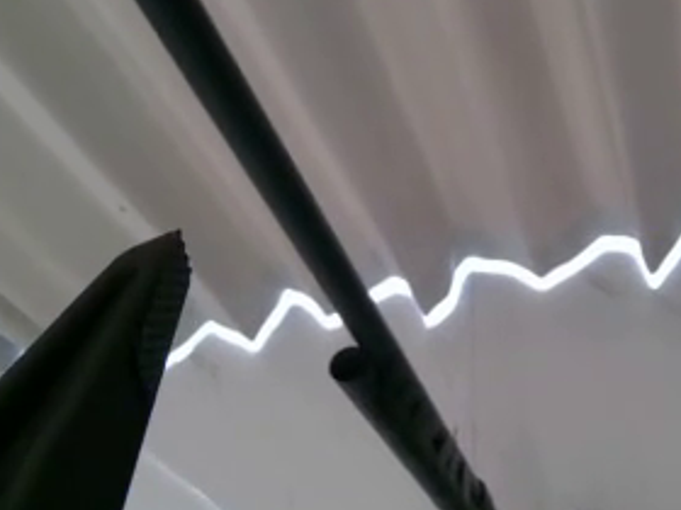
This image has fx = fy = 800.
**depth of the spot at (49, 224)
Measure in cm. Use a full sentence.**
Seen from the camera, the spot at (49, 224) lies at a depth of 130.0 cm.

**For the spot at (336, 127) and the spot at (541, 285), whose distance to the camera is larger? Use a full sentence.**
Of the spot at (336, 127) and the spot at (541, 285), the more distant from the viewpoint is the spot at (541, 285).

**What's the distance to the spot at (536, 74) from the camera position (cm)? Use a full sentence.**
The camera sees the spot at (536, 74) at a depth of 102.0 cm.

